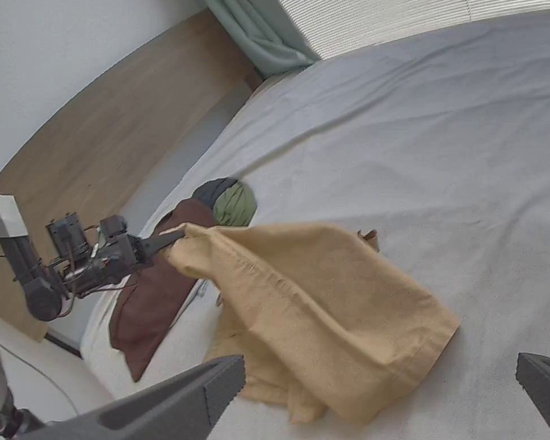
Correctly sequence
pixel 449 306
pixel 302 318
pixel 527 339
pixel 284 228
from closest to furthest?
pixel 527 339 < pixel 449 306 < pixel 302 318 < pixel 284 228

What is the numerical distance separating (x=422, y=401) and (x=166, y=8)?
5.452 feet

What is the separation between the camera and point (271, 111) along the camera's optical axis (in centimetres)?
109.6

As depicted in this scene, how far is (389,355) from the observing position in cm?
25.7

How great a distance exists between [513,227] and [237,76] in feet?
4.717

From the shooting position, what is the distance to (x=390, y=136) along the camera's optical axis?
1.850ft

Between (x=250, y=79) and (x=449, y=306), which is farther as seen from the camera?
(x=250, y=79)

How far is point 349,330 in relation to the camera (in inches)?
12.33

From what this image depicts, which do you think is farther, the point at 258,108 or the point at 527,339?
the point at 258,108

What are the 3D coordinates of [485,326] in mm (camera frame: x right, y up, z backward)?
(213, -119, -246)

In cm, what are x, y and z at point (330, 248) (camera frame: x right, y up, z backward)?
(7.1, -3.7, -38.4)

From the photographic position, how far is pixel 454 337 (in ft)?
0.865

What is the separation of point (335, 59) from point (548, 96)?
96.7 centimetres

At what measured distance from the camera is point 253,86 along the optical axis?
1520 mm

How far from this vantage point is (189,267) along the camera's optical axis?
46.4 cm

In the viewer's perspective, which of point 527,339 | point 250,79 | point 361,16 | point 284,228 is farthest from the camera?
point 250,79

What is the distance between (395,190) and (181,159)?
102.5 centimetres

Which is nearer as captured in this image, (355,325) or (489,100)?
(355,325)

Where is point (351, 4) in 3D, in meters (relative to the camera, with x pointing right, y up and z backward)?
(0.265, 0.930, -1.064)

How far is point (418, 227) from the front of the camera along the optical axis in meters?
0.384

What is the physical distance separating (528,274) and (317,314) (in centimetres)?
24.9

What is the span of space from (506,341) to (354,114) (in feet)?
2.096

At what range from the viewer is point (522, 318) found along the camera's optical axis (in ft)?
0.724
